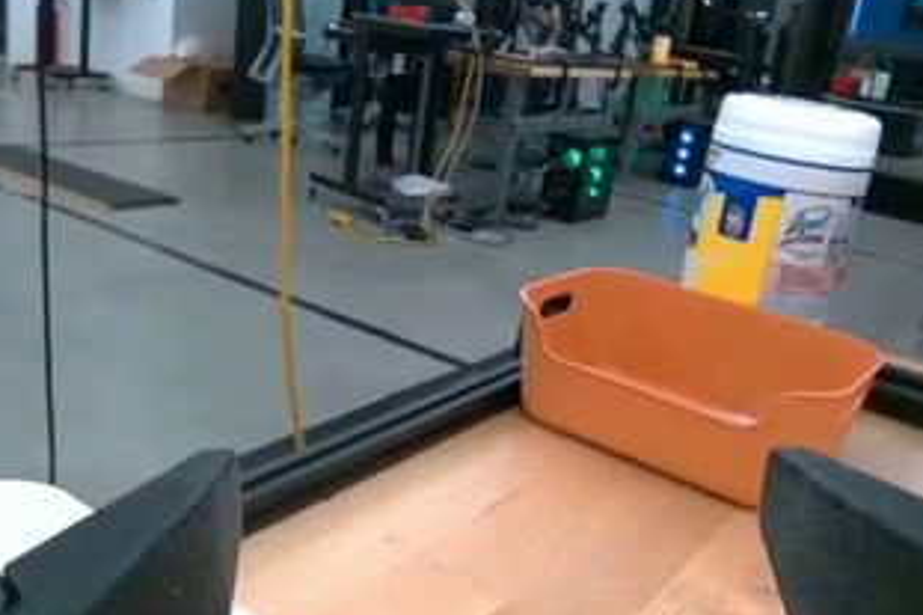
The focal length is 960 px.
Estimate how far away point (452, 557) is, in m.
0.457
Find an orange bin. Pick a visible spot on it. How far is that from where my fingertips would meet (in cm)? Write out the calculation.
Where the fingertips would meet: pixel (497, 482), depth ≈ 11.0 cm
Orange bin: pixel (615, 328), depth ≈ 69.6 cm
Ahead = object depth - fingertip depth = 69.6 - 11.0 = 58.6 cm
Right of the fingertips ≈ 14.0 cm
Down from the fingertips ≈ -0.8 cm
Total distance = √(ahead² + right² + down²) = √(58.6² + 14.0² + (-0.8)²) = 60.3 cm
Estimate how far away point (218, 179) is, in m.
4.703
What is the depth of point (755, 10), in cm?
432.2
